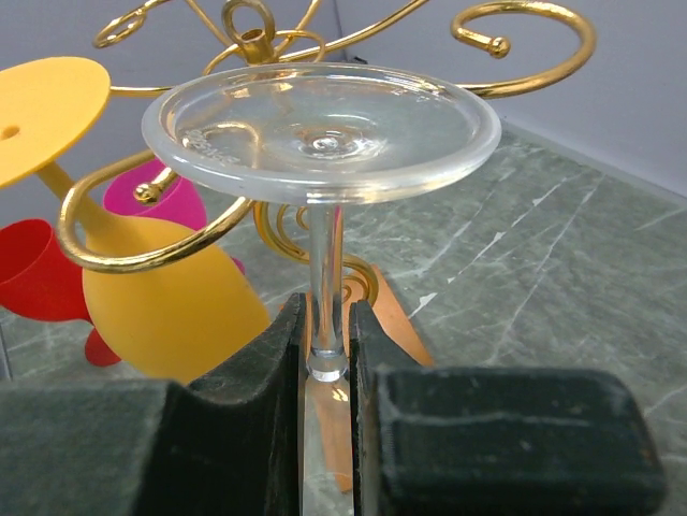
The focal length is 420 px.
**Question:** Checking: how far is the spot at x=177, y=439 from my camera right now?
a. 12 mm
b. 6 mm
c. 39 mm
d. 21 mm
**Answer:** c

**Question:** Checking: how far is the spot at x=145, y=81 from my camera right now?
a. 1539 mm
b. 998 mm
c. 420 mm
d. 647 mm
**Answer:** d

**Question:** Checking: how far is the spot at x=14, y=243 from my camera right now?
a. 412 mm
b. 595 mm
**Answer:** a

